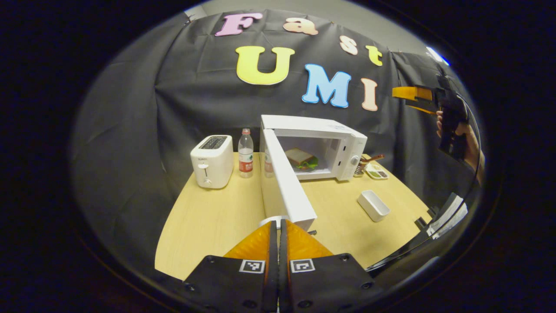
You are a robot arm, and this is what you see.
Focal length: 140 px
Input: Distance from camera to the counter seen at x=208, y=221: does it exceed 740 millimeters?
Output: No.
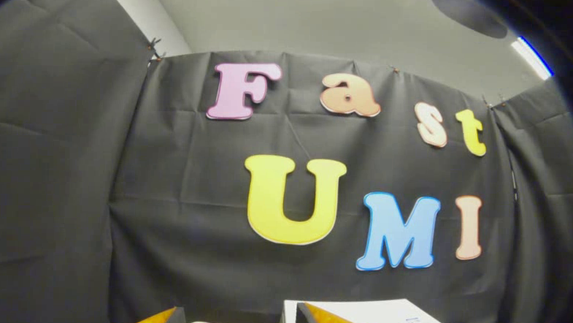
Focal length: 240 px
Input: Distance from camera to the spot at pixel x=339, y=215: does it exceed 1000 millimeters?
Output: No.
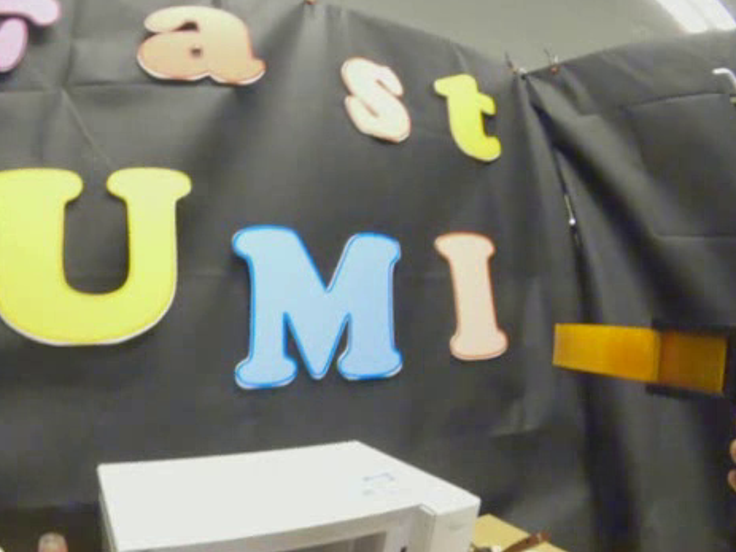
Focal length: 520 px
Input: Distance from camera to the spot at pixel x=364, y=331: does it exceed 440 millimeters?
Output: Yes.
